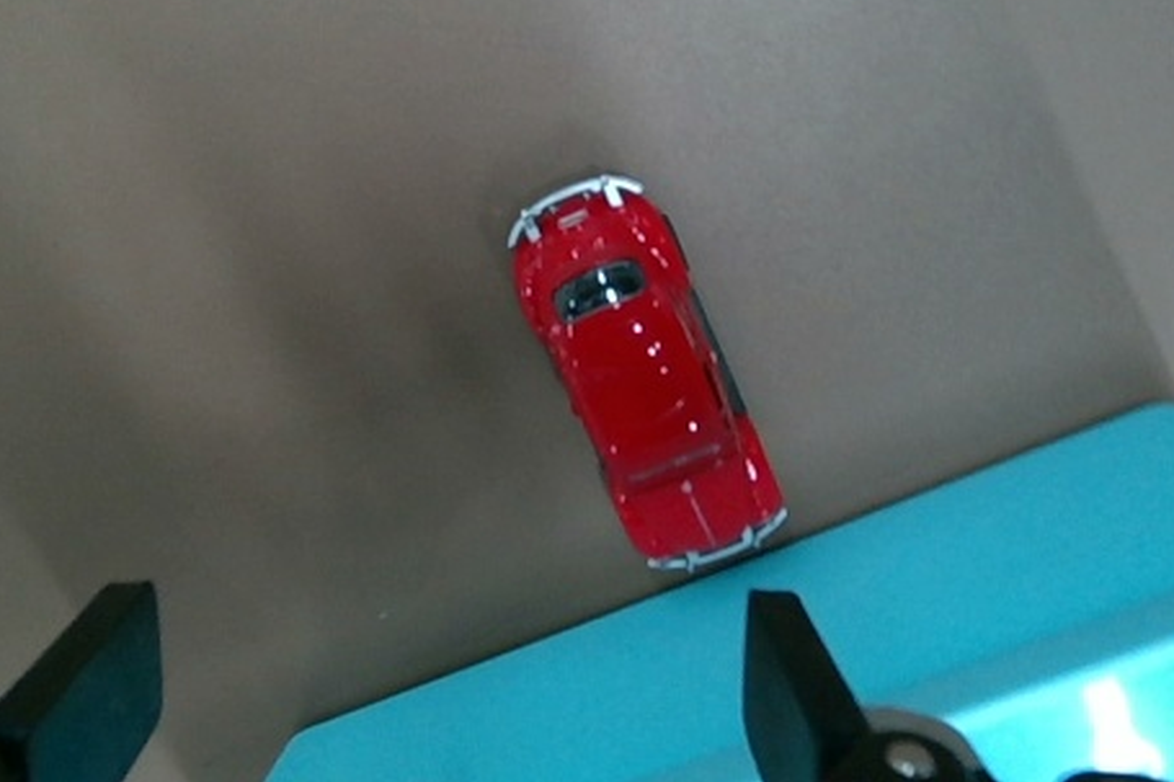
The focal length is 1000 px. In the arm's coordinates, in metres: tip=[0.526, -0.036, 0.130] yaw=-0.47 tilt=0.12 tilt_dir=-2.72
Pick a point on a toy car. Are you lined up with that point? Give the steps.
Toy car: pixel (605, 285)
Where the gripper would land: (519, 361)
Error right in the picture ≈ 0.025 m
Error up in the picture ≈ 0.031 m
Picture right, in the arm's axes = (cos(yaw), sin(yaw)) = (cos(-0.47), sin(-0.47)) = (0.892, -0.453)
Picture up, in the arm's axes = (-sin(yaw), cos(yaw)) = (0.453, 0.892)
Move = error right * picture right + error up * picture up = 0.025 * (0.892, -0.453) + 0.031 * (0.453, 0.892) = (0.036, 0.016) m
Target = tip + move = (0.526, -0.036) + (0.036, 0.016) = (0.562, -0.020) m
Distance to move = sqrt(0.036^2 + 0.016^2) = 0.039 m
Lined up (within 0.02 m)? 0.039 >= 0.02, so no
